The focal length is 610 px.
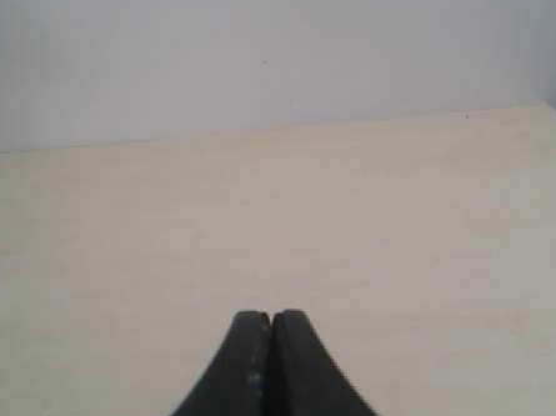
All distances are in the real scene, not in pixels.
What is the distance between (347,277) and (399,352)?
82 millimetres

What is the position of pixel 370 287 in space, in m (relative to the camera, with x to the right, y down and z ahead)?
(0.067, 0.058, 0.452)

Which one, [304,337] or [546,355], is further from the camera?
[546,355]

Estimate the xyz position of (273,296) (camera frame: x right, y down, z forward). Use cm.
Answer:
(-0.4, 6.4, 44.6)

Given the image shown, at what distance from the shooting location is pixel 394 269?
47.1cm

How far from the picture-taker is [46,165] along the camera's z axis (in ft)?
2.127

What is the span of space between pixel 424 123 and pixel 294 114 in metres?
0.152

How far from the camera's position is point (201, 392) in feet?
0.284

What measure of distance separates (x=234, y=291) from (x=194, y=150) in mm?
258

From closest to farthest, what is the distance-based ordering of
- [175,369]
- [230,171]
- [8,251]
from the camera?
[175,369] → [8,251] → [230,171]

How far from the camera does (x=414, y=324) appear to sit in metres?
0.418

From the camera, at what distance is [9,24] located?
62.3 cm

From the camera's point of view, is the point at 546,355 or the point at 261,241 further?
the point at 261,241

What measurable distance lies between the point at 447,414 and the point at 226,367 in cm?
29.4

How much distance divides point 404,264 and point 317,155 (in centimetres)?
20.6

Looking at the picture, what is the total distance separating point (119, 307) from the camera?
0.440m

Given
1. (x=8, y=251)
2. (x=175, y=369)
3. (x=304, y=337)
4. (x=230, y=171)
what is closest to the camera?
(x=304, y=337)

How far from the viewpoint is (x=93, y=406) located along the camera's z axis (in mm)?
364

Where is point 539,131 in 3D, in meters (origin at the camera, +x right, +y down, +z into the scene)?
(0.289, -0.085, 0.689)

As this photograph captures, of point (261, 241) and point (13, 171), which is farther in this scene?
point (13, 171)

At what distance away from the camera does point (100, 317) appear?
431 mm

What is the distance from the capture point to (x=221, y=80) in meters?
0.683

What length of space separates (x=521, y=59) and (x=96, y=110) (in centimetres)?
48.7
